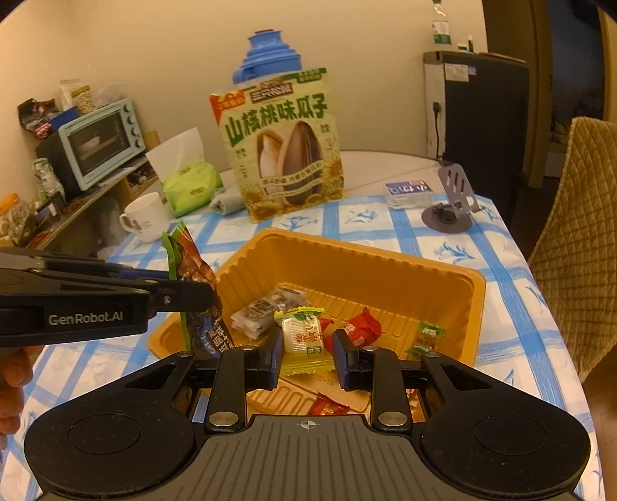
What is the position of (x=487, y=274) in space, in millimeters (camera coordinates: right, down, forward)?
(234, 10, 325)

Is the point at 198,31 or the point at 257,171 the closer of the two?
the point at 257,171

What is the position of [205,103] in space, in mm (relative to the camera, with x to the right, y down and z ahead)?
(-441, -701, 1041)

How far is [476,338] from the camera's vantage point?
0.20 meters

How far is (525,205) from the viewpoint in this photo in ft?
5.71

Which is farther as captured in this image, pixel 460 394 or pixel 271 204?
pixel 271 204

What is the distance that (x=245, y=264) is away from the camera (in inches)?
13.23

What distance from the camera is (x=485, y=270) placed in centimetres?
33.1

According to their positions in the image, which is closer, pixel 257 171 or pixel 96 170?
pixel 257 171

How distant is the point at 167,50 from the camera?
868 mm

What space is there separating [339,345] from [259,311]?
20.6 cm

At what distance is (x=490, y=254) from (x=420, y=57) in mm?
898

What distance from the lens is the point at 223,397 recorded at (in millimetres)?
65

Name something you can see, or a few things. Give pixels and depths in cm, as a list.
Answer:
- yellow-edged sweet [302,335]: 14.4 cm

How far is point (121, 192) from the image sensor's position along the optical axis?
101.4cm

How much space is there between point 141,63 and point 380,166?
46.42 inches

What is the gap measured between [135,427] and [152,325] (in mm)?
359

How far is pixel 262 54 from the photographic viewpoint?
0.43 meters
